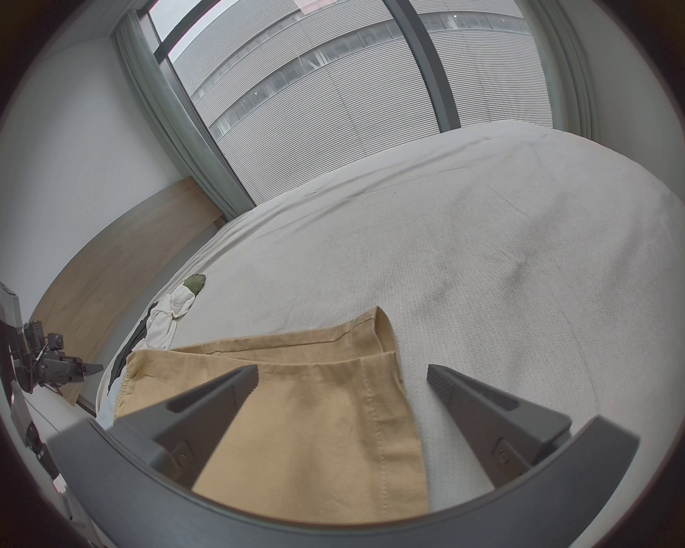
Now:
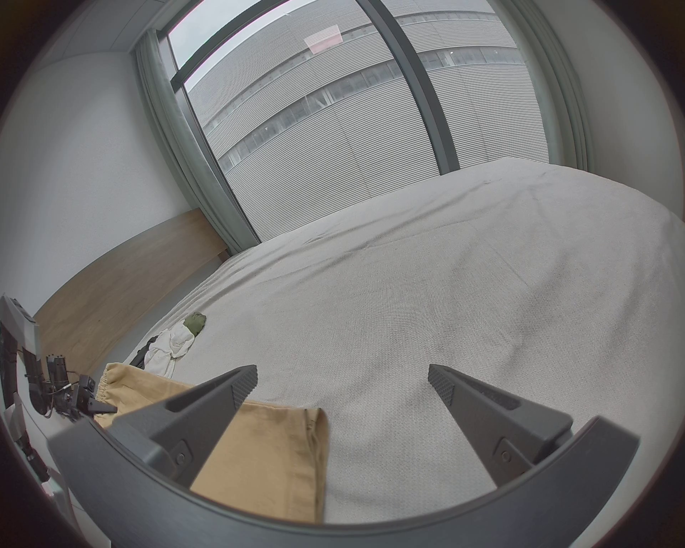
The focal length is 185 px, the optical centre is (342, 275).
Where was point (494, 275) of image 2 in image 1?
[493, 207]
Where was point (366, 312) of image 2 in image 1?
[366, 244]
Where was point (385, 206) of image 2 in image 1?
[383, 160]
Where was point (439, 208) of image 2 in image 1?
[438, 158]
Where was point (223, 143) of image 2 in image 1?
[212, 111]
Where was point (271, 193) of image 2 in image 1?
[264, 154]
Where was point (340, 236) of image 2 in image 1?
[338, 187]
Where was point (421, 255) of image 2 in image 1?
[420, 195]
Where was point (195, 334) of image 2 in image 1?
[195, 293]
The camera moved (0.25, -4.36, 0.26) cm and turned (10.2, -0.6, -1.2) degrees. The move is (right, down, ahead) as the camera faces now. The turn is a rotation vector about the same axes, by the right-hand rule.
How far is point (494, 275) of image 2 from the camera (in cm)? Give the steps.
Match in image 1: (493, 207)
Lens distortion: too large to triangulate
Estimated depth: about 18.0 cm
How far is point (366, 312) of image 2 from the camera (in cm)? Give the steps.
Match in image 1: (366, 244)
Lens distortion: small
Corrected for the turn = (366, 244) rotated by (-10.2, 0.6, 1.2) degrees = (368, 278)
Shift in y = 278 - 312 = -34 px
Pixels from centre = 278 - 275 = 3 px
Depth = (focal length * move down - pixels from centre * move ahead) / shift = (185 * (-4.36) - 3 * 0.26) / (-34) = (-806.6 - 0.78) / (-34) = -807.38 / (-34) = 23.7 cm
